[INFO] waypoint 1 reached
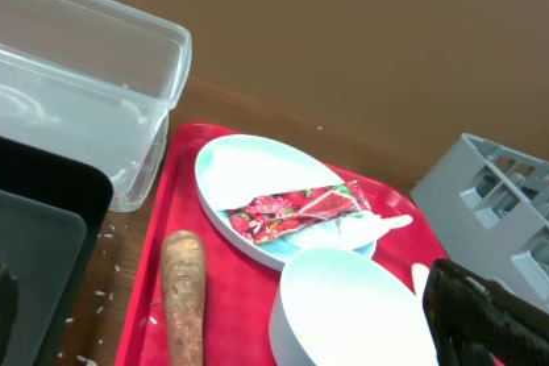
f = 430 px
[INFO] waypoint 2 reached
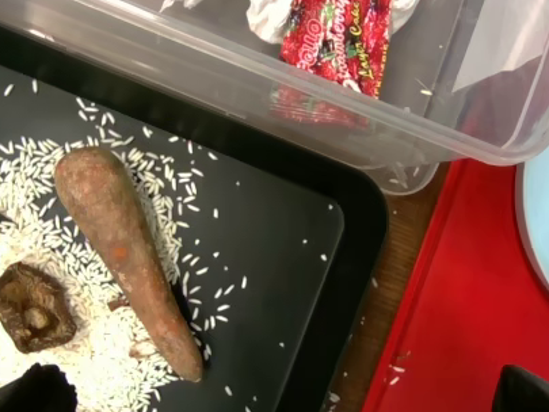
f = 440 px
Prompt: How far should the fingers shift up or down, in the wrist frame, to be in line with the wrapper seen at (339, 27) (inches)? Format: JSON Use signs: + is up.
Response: {"up_in": 2.7}

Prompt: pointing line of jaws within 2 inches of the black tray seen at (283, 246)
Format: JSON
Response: {"estimate": true}

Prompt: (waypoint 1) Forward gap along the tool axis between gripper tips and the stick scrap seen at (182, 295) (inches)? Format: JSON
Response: {"estimate_in": 4.8}

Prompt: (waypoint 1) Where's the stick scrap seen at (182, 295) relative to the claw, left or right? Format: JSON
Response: {"estimate": "left"}

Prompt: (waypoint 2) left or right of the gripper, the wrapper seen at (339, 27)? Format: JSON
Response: {"estimate": "right"}

